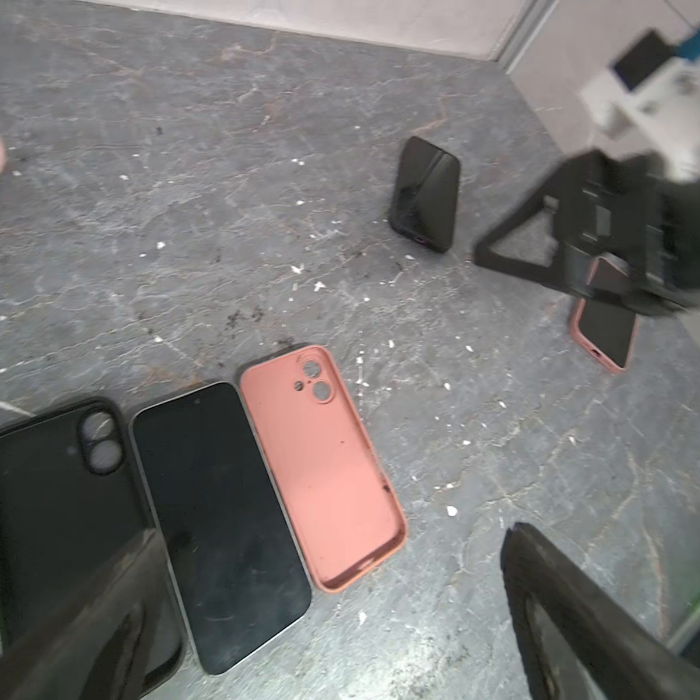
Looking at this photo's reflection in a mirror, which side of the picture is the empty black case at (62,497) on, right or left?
Right
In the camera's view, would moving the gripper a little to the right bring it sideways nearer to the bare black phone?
No
